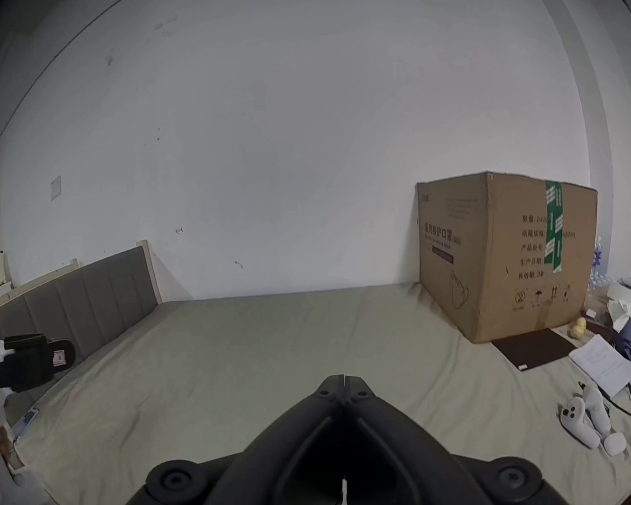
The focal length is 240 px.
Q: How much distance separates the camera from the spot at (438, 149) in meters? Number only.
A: 1.046
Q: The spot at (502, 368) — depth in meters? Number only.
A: 0.454
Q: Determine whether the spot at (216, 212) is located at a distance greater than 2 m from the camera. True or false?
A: false
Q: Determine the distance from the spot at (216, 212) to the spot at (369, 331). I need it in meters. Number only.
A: 0.945
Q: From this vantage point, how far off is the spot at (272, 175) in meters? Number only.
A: 1.148
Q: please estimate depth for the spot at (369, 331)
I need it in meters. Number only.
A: 0.760
